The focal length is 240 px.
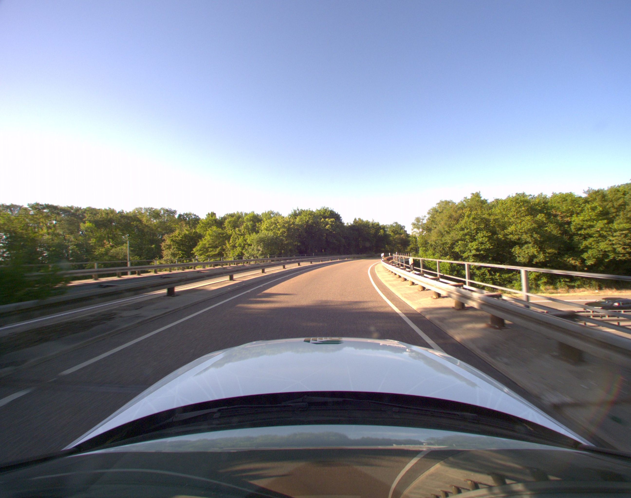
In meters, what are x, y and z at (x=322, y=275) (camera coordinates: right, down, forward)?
(0.17, 1.73, 14.61)

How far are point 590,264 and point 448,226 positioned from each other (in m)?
20.6

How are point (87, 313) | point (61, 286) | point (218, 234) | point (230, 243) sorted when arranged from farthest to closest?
1. point (230, 243)
2. point (218, 234)
3. point (87, 313)
4. point (61, 286)

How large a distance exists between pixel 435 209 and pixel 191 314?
50679 mm

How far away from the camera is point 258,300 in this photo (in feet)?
24.0

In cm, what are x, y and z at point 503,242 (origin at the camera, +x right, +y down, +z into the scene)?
(3042, -85, 3905)

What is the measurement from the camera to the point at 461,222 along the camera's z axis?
146ft

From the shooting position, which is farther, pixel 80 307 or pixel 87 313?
pixel 87 313

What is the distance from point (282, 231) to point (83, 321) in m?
39.1

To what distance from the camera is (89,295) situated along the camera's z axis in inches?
181

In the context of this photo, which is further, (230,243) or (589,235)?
(230,243)

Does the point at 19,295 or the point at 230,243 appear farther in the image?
the point at 230,243

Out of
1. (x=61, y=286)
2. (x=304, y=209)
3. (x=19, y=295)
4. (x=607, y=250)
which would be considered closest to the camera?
(x=19, y=295)

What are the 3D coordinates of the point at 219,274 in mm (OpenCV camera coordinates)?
(-4129, 1102, 9681)

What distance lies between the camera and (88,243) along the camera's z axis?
75357 millimetres

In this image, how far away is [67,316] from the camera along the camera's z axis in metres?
5.94

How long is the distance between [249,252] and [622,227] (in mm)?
56431

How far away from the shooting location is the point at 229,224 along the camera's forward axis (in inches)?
2312

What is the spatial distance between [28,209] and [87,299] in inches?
4619

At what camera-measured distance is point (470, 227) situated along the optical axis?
39977 millimetres

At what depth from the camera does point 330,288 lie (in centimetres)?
974

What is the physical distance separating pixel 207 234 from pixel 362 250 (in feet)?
148

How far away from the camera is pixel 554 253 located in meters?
41.9
